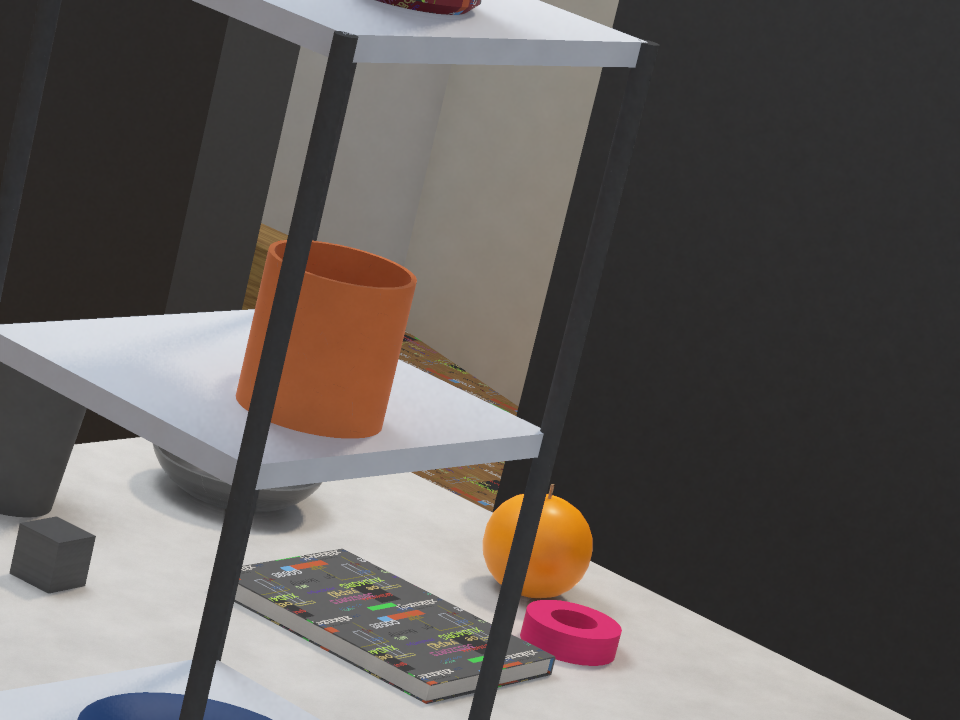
Question: Let me know the depth of the cube seen at [52, 554].
Answer: 2.16m

Question: depth of the book seen at [382, 624]
Answer: 2.21m

Question: Could you work out the distance between the cube seen at [52, 554] and pixel [356, 573]?
Answer: 0.23m

Question: For this image, determine the depth of the mug seen at [334, 341].
Answer: 1.79m

Question: Camera-to-pixel [209, 28] range?
Answer: 3.96m

